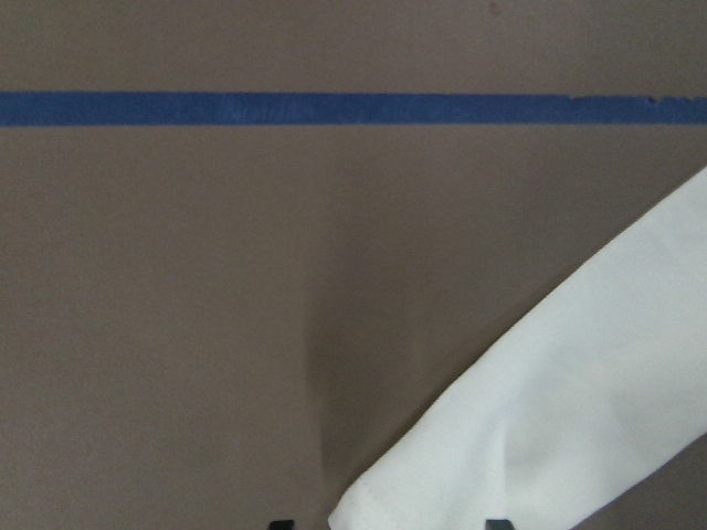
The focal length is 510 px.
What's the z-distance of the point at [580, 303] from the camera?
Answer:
7.1 inches
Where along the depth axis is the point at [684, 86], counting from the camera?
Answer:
7.3 inches
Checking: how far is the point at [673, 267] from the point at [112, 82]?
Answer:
7.7 inches
